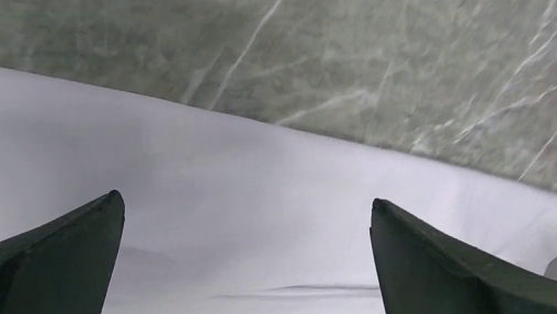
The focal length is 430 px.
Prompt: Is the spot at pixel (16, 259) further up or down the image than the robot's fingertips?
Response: down

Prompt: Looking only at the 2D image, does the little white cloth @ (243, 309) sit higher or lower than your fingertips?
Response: lower

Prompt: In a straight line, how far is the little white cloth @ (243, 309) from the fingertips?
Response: 14.3cm

